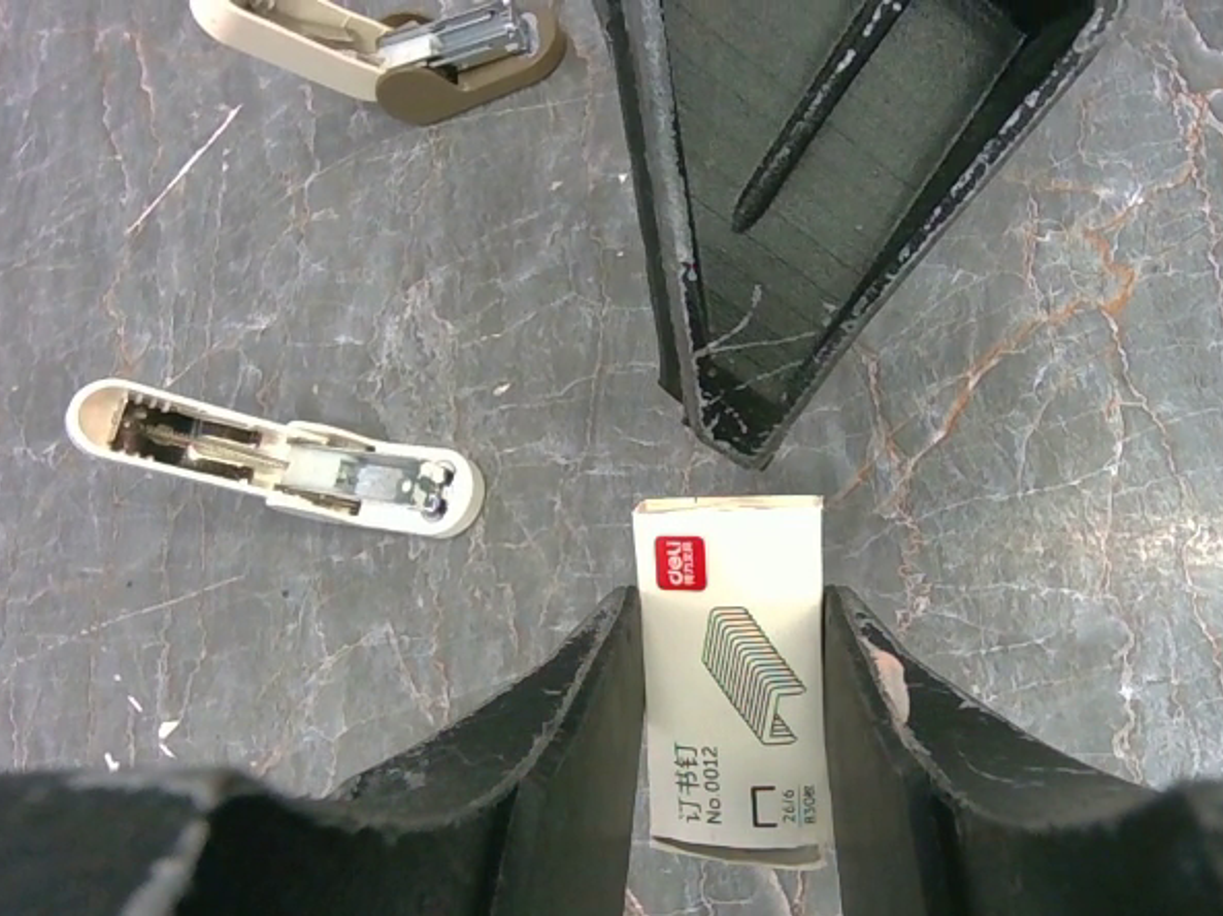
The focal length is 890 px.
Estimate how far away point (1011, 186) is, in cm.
25.2
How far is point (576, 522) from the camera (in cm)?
26.6
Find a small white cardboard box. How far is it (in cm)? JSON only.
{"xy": [726, 547], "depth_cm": 13.4}
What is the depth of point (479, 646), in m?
0.27
